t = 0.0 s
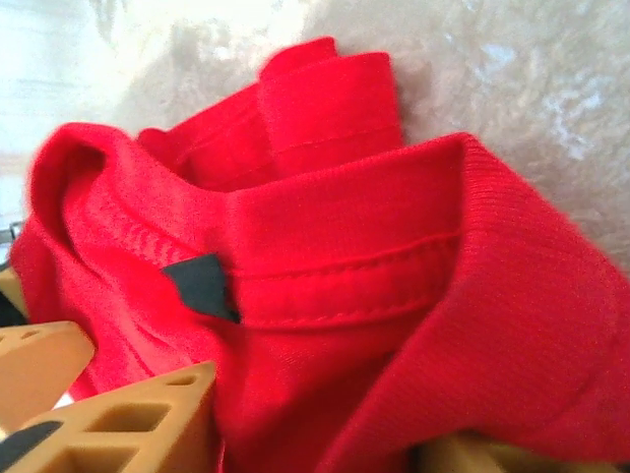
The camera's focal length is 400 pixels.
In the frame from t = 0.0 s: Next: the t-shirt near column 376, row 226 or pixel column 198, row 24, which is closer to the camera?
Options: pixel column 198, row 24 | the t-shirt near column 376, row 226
the t-shirt near column 376, row 226

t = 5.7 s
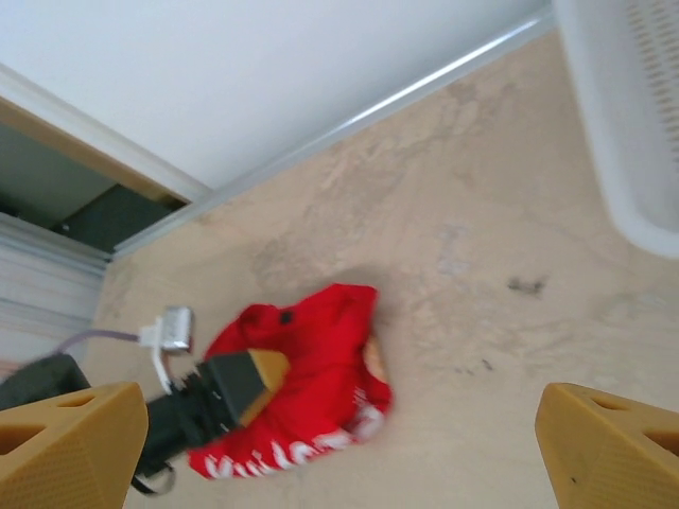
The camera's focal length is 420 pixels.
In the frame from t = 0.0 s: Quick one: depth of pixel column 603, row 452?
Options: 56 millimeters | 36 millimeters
56 millimeters

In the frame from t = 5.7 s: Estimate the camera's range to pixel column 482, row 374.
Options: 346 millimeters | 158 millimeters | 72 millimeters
346 millimeters

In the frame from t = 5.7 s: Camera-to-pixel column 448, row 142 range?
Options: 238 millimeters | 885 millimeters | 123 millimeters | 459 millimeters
459 millimeters

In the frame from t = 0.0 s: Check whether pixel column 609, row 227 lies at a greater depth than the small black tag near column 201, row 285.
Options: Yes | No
No

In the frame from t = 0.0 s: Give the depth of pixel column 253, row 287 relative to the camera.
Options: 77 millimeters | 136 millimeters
77 millimeters

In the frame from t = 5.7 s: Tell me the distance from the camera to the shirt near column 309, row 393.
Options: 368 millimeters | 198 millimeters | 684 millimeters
368 millimeters

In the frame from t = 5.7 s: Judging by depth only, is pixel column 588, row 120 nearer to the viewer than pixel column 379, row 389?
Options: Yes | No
Yes

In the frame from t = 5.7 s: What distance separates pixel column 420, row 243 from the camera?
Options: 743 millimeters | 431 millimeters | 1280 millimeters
431 millimeters

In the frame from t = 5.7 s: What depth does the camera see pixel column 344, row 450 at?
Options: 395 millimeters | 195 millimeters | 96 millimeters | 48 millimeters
395 millimeters

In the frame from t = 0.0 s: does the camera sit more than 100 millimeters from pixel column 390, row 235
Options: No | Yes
No

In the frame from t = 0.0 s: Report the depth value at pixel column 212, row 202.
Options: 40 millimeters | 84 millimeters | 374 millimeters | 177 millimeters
84 millimeters

